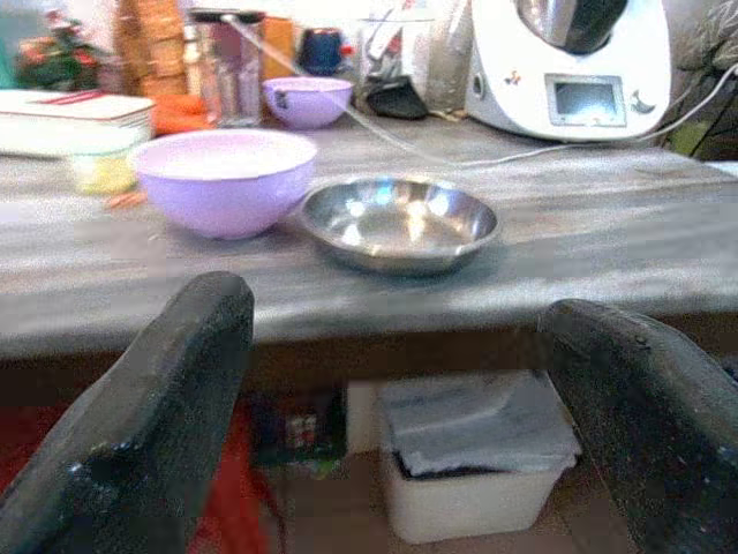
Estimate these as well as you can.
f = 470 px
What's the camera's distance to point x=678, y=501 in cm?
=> 6.5 cm
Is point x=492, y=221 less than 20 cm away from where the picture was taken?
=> No
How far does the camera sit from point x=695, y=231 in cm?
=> 43.3 cm
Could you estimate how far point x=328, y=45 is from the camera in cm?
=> 80.0 cm
